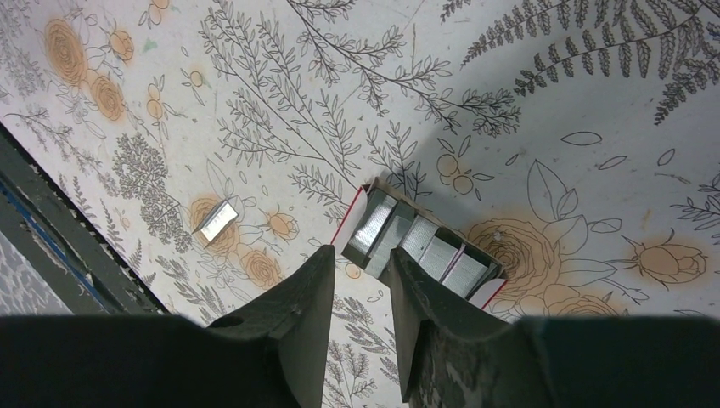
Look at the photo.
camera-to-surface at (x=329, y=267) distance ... 0.124 m.
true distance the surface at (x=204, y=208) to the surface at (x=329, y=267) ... 0.136 m.
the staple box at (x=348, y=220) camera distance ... 0.183 m.
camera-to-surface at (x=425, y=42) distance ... 0.141 m.
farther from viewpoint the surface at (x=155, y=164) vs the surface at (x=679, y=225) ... The surface at (x=155, y=164).
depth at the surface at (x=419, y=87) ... 0.148 m.
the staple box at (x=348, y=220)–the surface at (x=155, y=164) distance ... 0.138 m.
